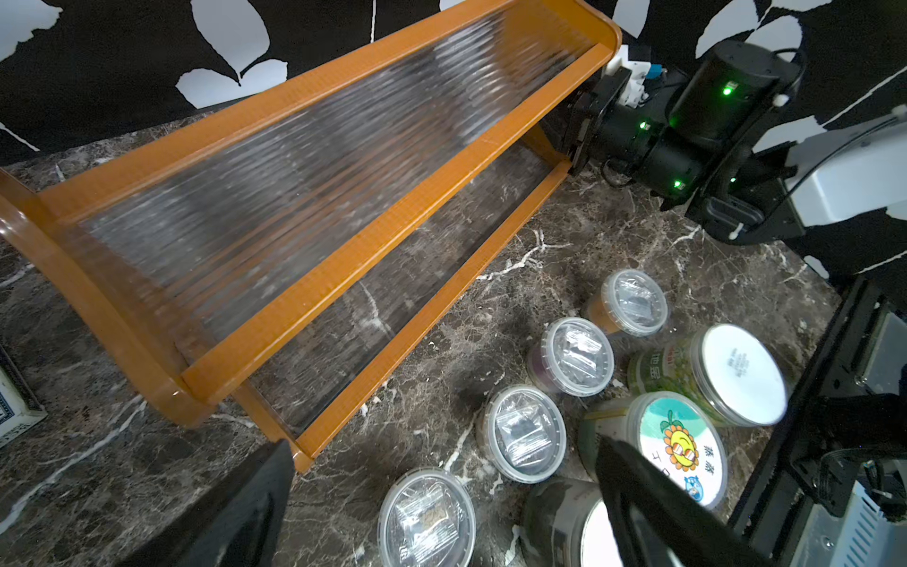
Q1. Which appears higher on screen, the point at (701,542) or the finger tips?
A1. the finger tips

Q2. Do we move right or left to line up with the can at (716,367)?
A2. right

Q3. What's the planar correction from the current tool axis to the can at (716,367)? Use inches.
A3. 9.5 to the right; 4.3 down

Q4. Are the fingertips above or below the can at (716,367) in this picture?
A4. below

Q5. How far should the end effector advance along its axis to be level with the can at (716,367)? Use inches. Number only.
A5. 6.1

